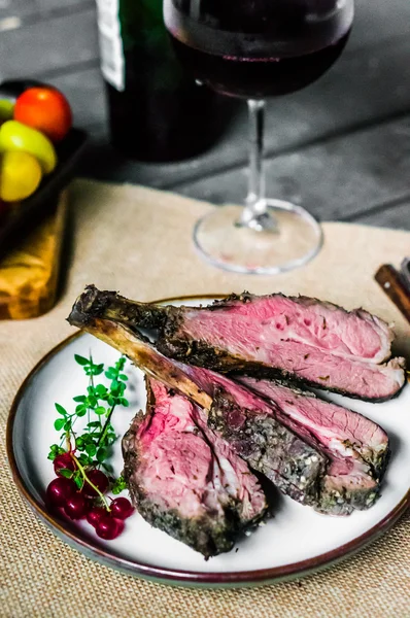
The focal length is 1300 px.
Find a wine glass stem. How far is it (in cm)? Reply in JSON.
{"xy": [257, 173], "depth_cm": 79.5}
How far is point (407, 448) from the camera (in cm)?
60.1
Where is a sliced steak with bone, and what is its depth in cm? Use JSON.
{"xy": [272, 339], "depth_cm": 61.9}
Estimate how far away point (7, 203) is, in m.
0.746
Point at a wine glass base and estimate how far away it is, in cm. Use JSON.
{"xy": [259, 243], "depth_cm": 80.0}
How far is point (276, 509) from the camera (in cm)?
57.9
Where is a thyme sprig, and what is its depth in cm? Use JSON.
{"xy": [96, 423], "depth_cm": 60.8}
